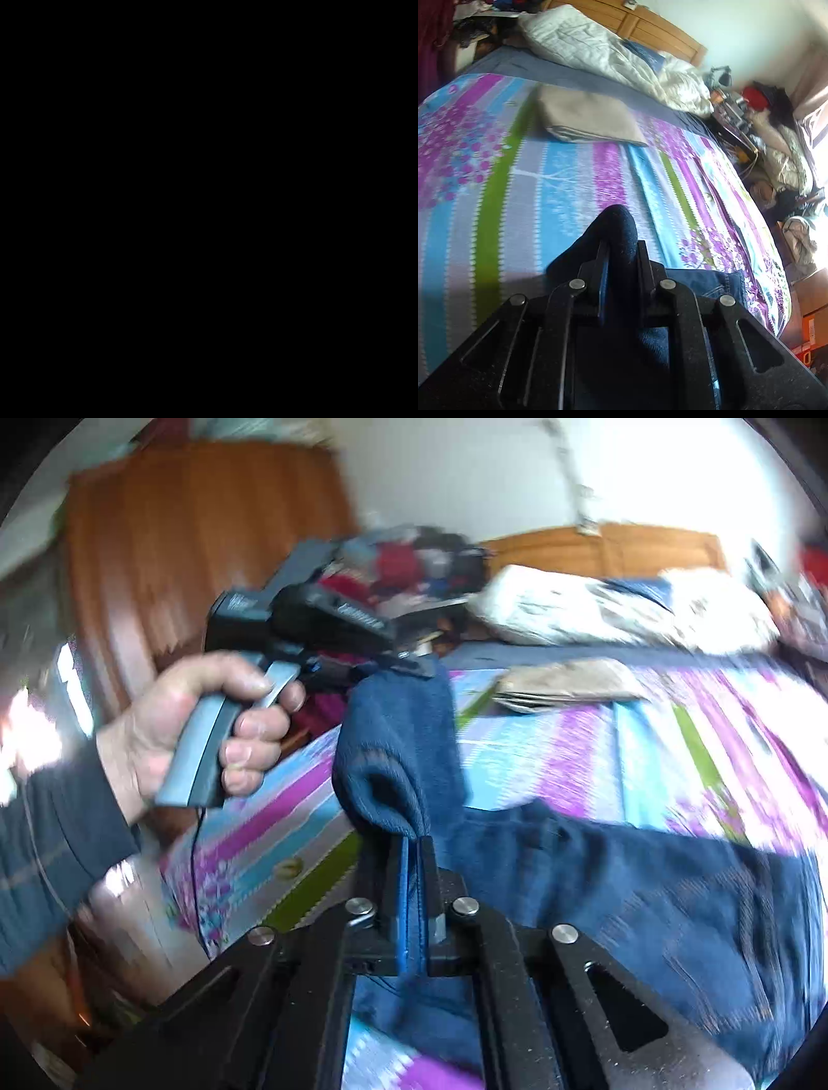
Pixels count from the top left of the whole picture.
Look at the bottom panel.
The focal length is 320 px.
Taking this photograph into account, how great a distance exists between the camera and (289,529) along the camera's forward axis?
1435mm

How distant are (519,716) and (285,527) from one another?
1.79 m

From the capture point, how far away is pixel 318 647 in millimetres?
154

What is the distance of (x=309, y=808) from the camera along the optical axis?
0.51 metres

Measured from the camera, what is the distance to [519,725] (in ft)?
1.94

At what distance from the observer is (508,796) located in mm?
407

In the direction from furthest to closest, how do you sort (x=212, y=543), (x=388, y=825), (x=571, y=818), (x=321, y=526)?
1. (x=321, y=526)
2. (x=212, y=543)
3. (x=571, y=818)
4. (x=388, y=825)

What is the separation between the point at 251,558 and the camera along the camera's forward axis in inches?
51.55

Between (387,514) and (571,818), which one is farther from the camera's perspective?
(387,514)

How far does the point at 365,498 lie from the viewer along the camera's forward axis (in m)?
1.65

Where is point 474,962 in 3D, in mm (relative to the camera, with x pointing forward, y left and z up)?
(66, -16, -47)

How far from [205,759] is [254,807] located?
465 mm

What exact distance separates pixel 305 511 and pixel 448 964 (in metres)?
2.25

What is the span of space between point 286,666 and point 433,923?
15.3cm

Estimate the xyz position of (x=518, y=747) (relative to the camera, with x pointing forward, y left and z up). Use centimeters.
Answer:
(51.4, -18.4, 3.0)

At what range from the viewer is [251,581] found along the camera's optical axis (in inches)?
53.09

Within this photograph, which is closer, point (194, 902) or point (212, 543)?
point (194, 902)
